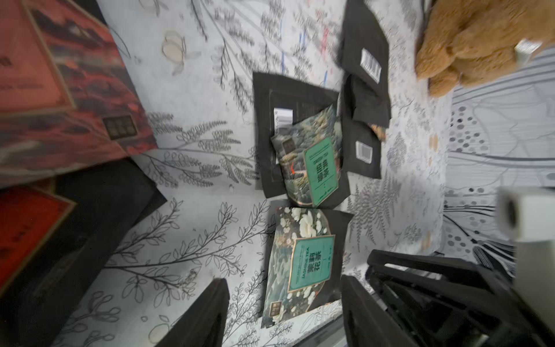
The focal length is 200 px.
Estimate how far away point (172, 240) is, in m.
0.102
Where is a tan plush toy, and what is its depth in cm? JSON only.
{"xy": [477, 30], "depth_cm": 26.9}
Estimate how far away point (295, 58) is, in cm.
15.3
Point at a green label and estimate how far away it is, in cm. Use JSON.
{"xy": [313, 251], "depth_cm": 16.0}
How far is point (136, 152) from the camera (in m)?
0.081
